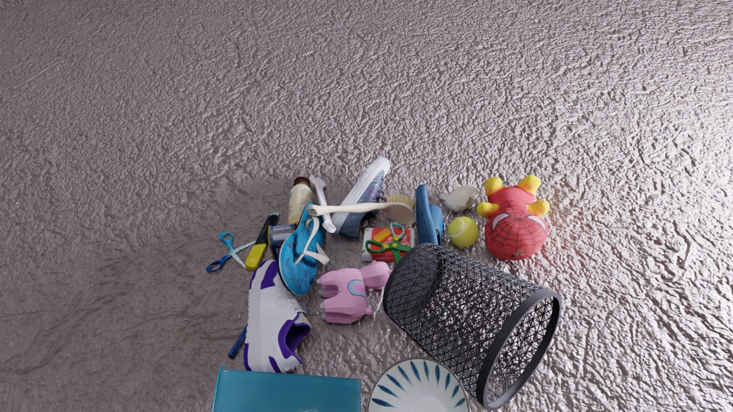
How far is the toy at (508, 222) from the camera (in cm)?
111.2
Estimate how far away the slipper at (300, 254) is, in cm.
108.5
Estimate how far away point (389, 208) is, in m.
1.102
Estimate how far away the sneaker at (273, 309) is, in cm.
99.9
